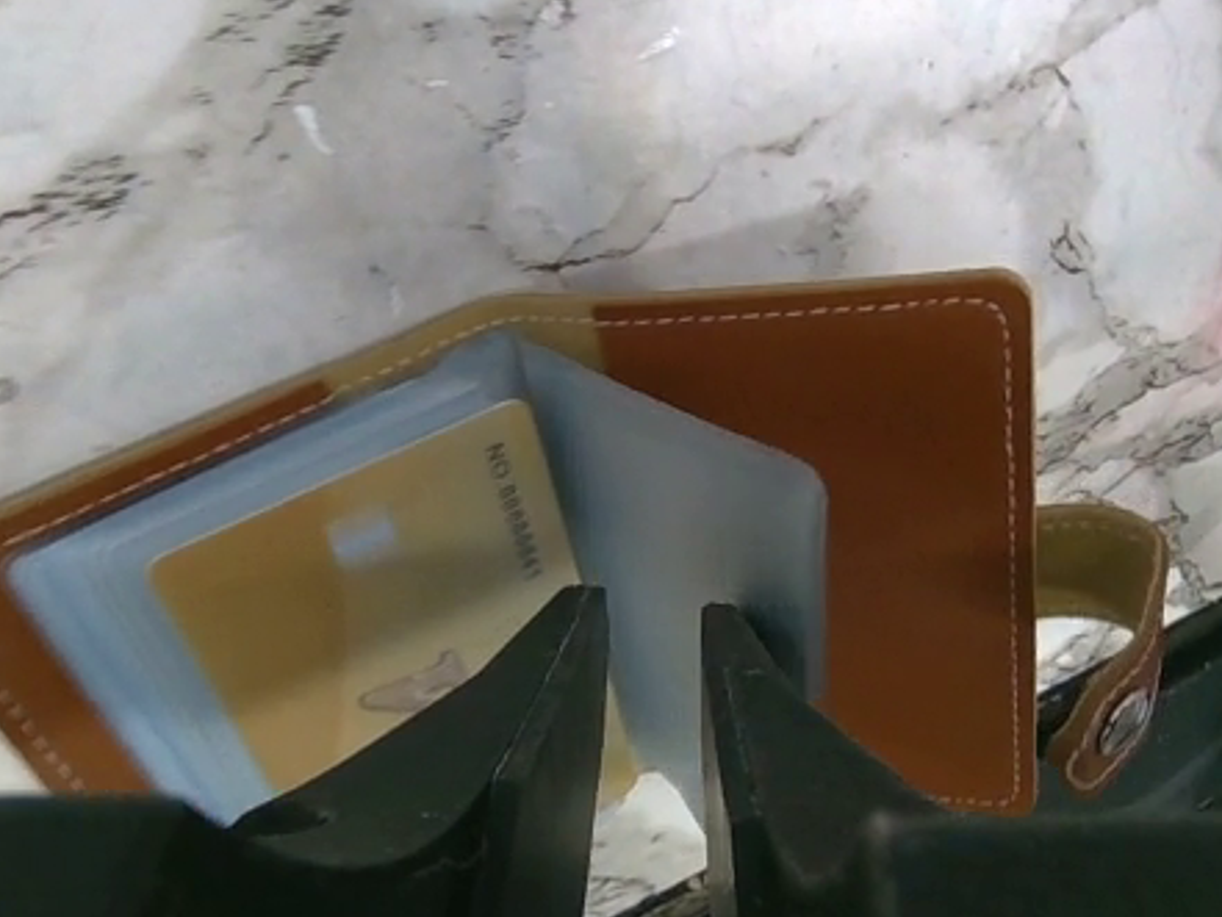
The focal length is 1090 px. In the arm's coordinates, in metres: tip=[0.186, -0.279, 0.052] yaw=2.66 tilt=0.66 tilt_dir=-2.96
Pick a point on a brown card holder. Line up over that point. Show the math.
Brown card holder: pixel (893, 383)
Spot straight below the gripper: (596, 582)
Offset right in the image ~ 0.034 m
Offset up in the image ~ 0.031 m
Image right, in the arm's axes = (cos(yaw), sin(yaw)) = (cos(2.66), sin(2.66)) = (-0.886, 0.463)
Image up, in the arm's axes = (-sin(yaw), cos(yaw)) = (-0.463, -0.886)
Move = offset right * image right + offset up * image up = 0.034 * (-0.886, 0.463) + 0.031 * (-0.463, -0.886) = (-0.044, -0.012) m
Goal = tip + move = (0.186, -0.279) + (-0.044, -0.012) = (0.142, -0.291) m
Distance to move = sqrt((-0.044)**2 + (-0.012)**2) = 0.046 m
Lined up before the move (within 0.02 m)? 0.046 >= 0.02, so no
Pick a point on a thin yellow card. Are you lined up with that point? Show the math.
Thin yellow card: pixel (353, 602)
Spot straight below the gripper: (596, 582)
Offset right in the image ~ -0.033 m
Offset up in the image ~ 0.002 m
Image right, in the arm's axes = (cos(yaw), sin(yaw)) = (cos(2.66), sin(2.66)) = (-0.886, 0.463)
Image up, in the arm's axes = (-sin(yaw), cos(yaw)) = (-0.463, -0.886)
Move = offset right * image right + offset up * image up = -0.033 * (-0.886, 0.463) + 0.002 * (-0.463, -0.886) = (0.028, -0.017) m
Goal = tip + move = (0.186, -0.279) + (0.028, -0.017) = (0.214, -0.296) m
Distance to move = sqrt(0.028**2 + (-0.017)**2) = 0.033 m
Lined up (within 0.02 m)? 0.033 >= 0.02, so no
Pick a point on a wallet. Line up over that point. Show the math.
Wallet: pixel (671, 494)
Spot straight below the gripper: (596, 582)
Offset right in the image ~ 0.004 m
Offset up in the image ~ 0.021 m
Image right, in the arm's axes = (cos(yaw), sin(yaw)) = (cos(2.66), sin(2.66)) = (-0.886, 0.463)
Image up, in the arm's axes = (-sin(yaw), cos(yaw)) = (-0.463, -0.886)
Move = offset right * image right + offset up * image up = 0.004 * (-0.886, 0.463) + 0.021 * (-0.463, -0.886) = (-0.013, -0.017) m
Goal = tip + move = (0.186, -0.279) + (-0.013, -0.017) = (0.173, -0.296) m
Distance to move = sqrt((-0.013)**2 + (-0.017)**2) = 0.021 m
Lined up before the move (within 0.02 m)? 0.021 >= 0.02, so no
